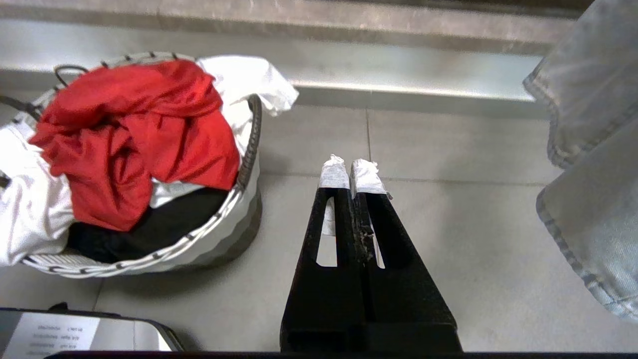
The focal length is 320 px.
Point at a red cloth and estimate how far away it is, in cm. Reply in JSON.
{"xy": [133, 126], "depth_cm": 36.1}
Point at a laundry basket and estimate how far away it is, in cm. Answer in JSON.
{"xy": [193, 247], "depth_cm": 40.6}
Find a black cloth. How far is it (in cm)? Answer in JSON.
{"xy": [109, 246], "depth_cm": 43.4}
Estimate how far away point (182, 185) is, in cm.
42.7
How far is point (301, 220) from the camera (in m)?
0.757
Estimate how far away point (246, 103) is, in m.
0.443
